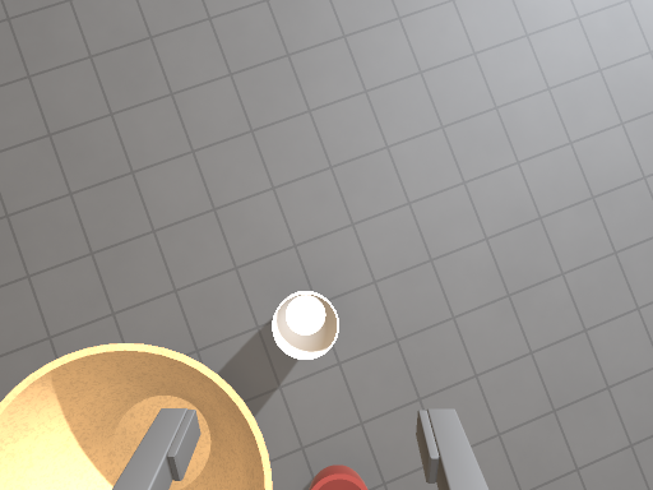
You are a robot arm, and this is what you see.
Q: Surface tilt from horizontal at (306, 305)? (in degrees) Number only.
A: 0
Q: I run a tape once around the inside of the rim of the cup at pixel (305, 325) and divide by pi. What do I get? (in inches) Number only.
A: 1.8
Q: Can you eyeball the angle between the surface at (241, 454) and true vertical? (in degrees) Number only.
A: 36
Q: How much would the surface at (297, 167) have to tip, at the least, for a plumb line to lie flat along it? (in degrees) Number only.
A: 90
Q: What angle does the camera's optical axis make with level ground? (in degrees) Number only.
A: 85
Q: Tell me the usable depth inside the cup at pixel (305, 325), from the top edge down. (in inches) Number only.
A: 2.4
